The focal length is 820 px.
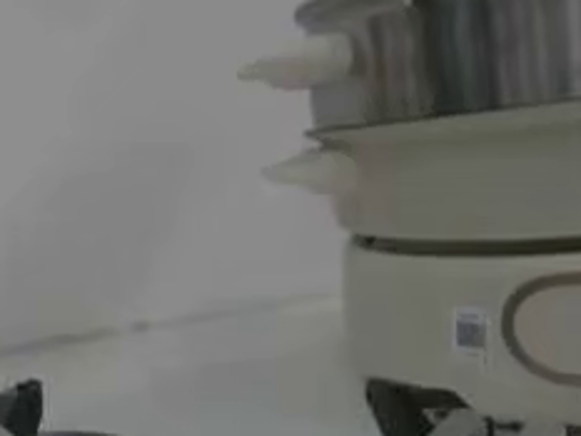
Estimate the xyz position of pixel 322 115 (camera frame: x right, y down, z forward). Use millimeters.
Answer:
(16, -56, 459)

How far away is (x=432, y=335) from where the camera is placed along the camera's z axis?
1.371 feet

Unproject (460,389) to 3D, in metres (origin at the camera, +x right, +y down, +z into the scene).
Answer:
(0.079, 0.082, 0.409)

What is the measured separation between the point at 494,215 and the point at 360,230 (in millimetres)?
88

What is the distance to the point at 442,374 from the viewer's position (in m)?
0.417

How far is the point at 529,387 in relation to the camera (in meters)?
0.388

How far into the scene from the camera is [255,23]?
722 millimetres

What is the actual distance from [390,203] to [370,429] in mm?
119

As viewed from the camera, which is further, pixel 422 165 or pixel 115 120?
pixel 115 120

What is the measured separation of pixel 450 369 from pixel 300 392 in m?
0.126

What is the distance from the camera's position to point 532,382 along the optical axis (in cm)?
38.7

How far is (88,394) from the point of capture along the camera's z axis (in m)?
0.554

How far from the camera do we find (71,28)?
0.686 metres

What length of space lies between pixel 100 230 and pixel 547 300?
1.434 feet

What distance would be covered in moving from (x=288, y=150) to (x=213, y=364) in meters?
0.234

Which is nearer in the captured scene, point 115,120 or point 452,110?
point 452,110

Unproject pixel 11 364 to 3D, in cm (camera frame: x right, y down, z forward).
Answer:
(-23.1, 12.2, 65.4)

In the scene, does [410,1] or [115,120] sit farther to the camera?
[115,120]

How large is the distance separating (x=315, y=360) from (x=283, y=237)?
197 millimetres

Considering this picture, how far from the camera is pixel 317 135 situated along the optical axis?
46.3 cm

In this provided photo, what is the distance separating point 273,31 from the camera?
0.727m
